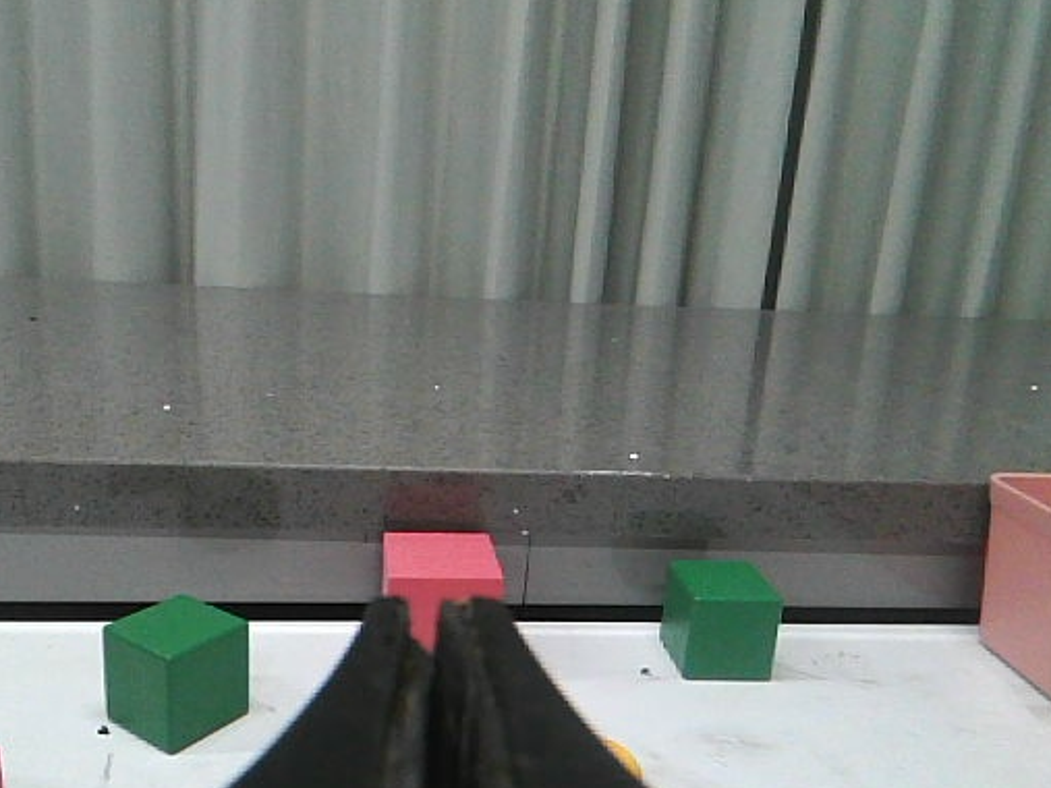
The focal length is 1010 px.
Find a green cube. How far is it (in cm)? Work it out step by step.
Pixel: (177, 656)
Edges: (176, 596), (176, 751)
Size in the image = 751 - 596 = 155 px
Physical size ~ 7.4 cm
Depth = focal length * physical size / size in the image = 1010 * 7.4 / 155 = 48.2 cm
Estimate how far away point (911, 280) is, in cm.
124.5
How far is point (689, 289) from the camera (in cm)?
124.5
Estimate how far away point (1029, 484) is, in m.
0.589
